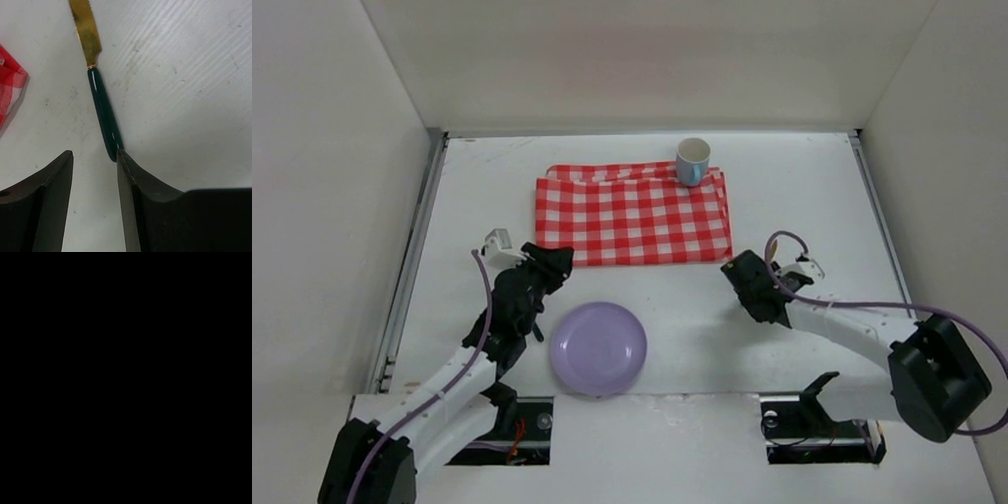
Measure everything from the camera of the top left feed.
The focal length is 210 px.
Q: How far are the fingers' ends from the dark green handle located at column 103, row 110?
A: Looks like 4.0 cm.
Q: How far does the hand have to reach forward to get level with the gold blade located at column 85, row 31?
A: I'd say 8.7 cm.
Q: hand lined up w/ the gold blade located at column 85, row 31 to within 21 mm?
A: no
